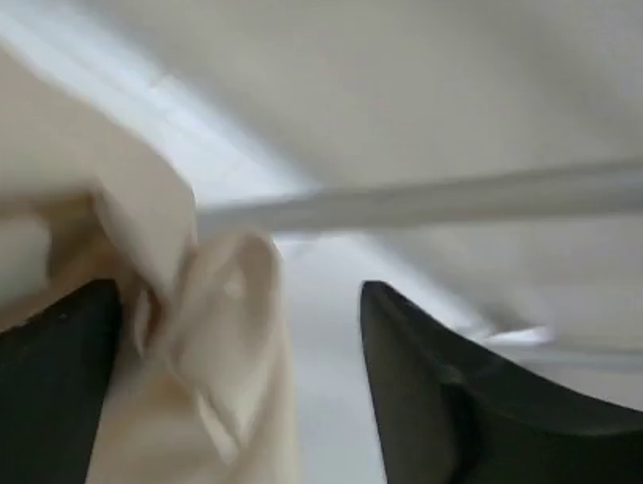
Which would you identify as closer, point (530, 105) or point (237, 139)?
point (530, 105)

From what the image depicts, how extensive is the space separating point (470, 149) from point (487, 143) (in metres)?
0.016

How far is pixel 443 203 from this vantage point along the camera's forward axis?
0.300 metres

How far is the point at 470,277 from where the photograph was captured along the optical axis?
2.530 ft

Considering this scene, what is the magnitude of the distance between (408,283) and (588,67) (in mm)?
424

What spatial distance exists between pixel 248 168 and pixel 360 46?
21.6cm

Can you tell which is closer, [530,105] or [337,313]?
[530,105]

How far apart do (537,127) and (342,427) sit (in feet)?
1.208

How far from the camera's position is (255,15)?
0.429 meters

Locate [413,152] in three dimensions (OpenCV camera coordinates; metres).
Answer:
(0.080, -0.078, 0.549)

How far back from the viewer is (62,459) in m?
0.105

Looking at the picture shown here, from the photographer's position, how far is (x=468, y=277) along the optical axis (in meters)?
0.772

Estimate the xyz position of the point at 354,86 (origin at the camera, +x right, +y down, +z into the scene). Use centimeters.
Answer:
(2.5, -12.1, 48.1)

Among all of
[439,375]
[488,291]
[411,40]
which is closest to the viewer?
[439,375]

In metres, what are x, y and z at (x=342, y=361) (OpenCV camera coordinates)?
(0.022, 0.131, 0.686)

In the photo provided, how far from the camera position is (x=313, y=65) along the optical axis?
46.9 centimetres

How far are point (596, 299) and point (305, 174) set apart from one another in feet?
1.288

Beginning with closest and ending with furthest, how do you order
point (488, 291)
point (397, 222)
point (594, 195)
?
point (594, 195) → point (397, 222) → point (488, 291)

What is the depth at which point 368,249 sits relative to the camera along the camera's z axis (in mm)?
749

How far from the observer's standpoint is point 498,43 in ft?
1.364

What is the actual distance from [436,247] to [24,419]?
0.652 meters

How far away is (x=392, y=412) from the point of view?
117 millimetres

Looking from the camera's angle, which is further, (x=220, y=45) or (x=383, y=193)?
(x=220, y=45)
